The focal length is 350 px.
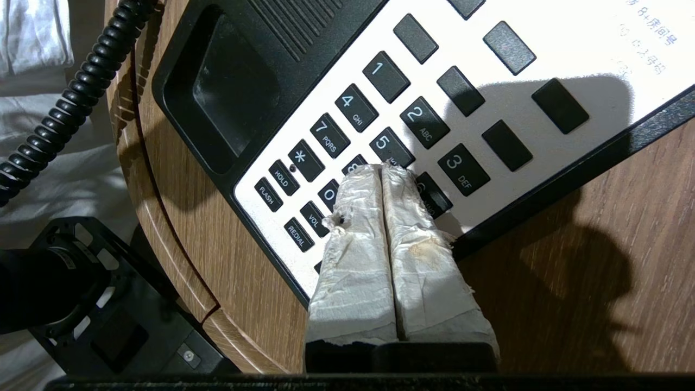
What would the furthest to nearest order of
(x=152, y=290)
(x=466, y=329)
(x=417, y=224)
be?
(x=152, y=290) → (x=417, y=224) → (x=466, y=329)

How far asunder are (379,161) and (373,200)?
27 mm

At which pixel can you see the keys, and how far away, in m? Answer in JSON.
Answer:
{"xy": [357, 108], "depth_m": 0.121}

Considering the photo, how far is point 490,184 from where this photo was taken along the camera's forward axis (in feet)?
0.357

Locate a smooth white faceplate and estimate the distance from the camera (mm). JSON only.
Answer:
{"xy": [570, 49], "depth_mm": 90}

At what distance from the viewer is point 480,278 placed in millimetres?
156

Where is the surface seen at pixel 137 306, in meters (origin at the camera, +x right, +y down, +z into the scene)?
(-0.236, 0.120, 0.389)

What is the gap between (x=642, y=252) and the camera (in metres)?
0.132

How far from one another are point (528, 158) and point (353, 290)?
6.6 cm

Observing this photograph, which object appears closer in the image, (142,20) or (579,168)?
(579,168)

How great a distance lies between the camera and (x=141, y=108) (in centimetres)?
22.0

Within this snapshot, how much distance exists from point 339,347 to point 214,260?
0.164 m

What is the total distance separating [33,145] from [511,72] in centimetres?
24.5

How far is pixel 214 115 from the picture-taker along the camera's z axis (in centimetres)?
17.2

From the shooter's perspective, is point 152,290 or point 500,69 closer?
point 500,69

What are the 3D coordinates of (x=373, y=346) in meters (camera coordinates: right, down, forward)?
(0.005, 0.027, 0.064)

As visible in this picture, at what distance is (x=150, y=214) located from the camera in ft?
0.733

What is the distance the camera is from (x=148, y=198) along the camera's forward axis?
22.5 cm

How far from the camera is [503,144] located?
104mm
